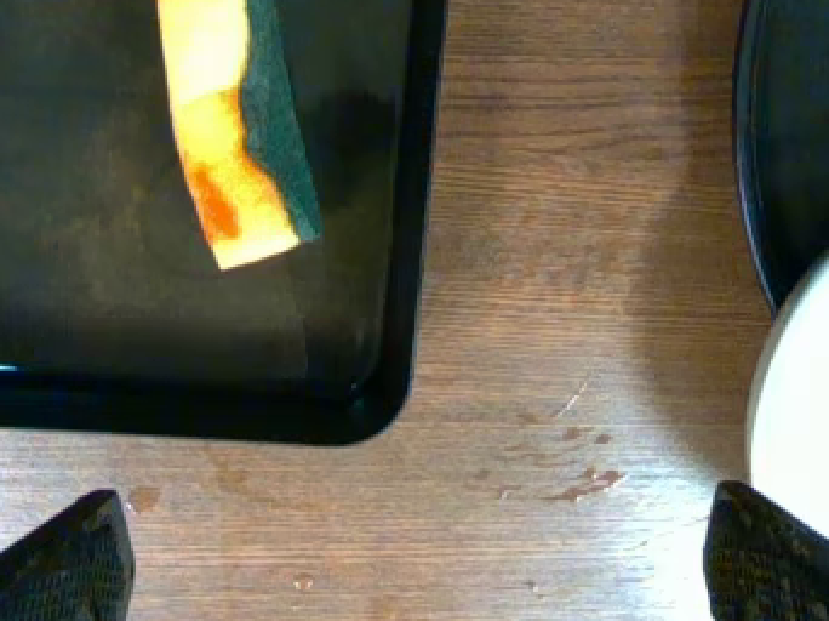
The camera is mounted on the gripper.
(1) Give the sideways direction in the photo in which the rectangular tray located at (37, 309) must be moved to align with the gripper.
Solution: right
(2) To be placed on the rectangular tray located at (37, 309), does the sponge have to go down or up in the frame?
Solution: down
(3) are my fingertips left of the sponge?
Solution: No
